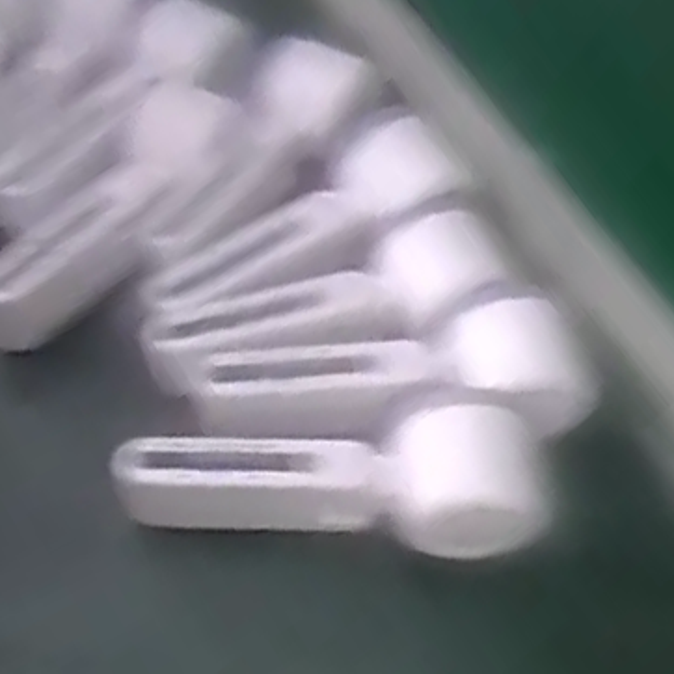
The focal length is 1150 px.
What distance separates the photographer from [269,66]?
0.56 meters

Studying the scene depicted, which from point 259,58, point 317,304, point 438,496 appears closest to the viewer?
point 438,496

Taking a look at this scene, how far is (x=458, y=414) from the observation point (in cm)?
46.1

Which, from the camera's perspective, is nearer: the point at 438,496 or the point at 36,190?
the point at 438,496

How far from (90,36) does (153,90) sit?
4.9 centimetres

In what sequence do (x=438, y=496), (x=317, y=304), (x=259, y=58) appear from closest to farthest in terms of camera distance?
1. (x=438, y=496)
2. (x=317, y=304)
3. (x=259, y=58)

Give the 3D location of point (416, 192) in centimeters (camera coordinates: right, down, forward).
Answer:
(3.6, -6.6, 53.0)

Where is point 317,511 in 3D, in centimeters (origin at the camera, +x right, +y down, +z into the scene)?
(-0.8, 7.2, 47.4)

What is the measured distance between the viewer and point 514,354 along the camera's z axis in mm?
503

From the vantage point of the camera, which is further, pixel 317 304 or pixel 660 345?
pixel 660 345

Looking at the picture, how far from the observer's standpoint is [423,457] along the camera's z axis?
1.525 ft

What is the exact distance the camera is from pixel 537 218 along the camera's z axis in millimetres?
580

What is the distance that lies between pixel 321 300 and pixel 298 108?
0.10m

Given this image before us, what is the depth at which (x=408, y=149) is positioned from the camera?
20.83 inches

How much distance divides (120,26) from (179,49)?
3.1 cm

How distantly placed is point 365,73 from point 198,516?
0.23 meters

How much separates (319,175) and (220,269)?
0.215ft

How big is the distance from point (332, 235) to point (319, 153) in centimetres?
4.2

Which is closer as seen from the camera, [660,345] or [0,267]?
[0,267]

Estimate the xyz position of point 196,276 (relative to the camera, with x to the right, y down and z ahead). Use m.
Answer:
(-0.062, -0.027, 0.512)

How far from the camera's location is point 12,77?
0.57 meters

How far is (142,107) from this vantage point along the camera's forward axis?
0.55 metres

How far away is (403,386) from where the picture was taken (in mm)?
492
